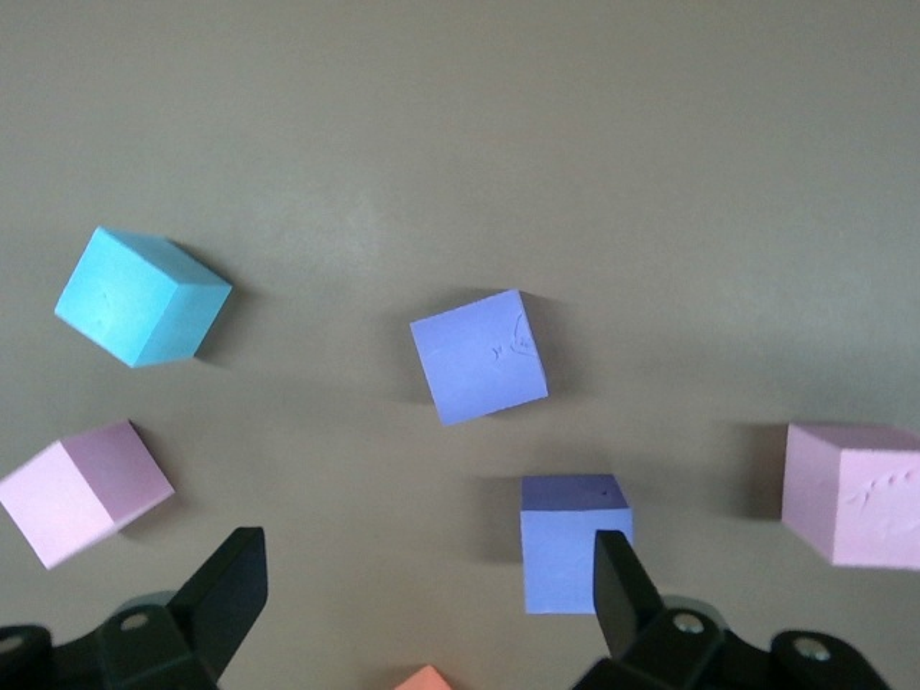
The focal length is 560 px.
gripper opening for the purple foam cube at [477, 348] (millimeters): 60
